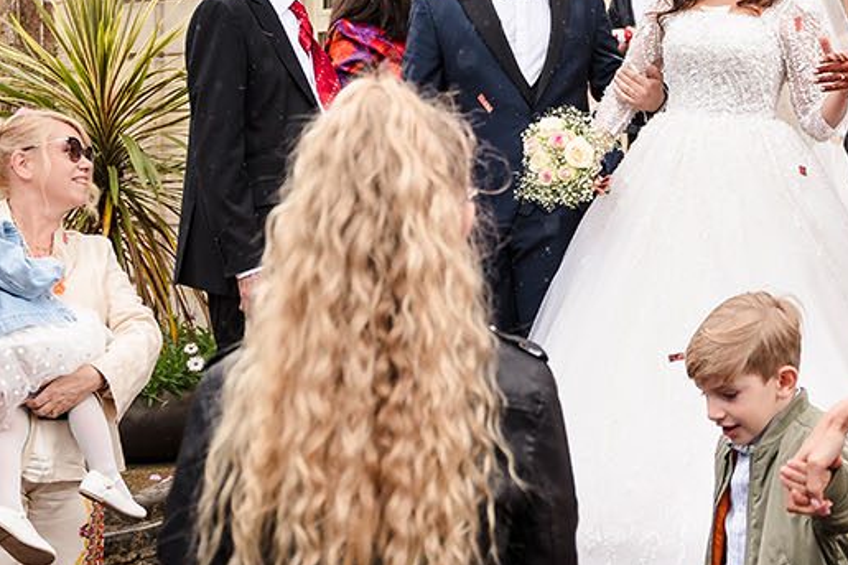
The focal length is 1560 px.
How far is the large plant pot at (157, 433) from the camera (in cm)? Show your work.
Endpoints: (119, 428), (184, 428)
Real span ≈ 23.7 cm
Apparent span = 184 - 119 = 65 px
Depth = focal length · real span / apparent span = 1560 · 23.7 / 65 = 568.8 cm
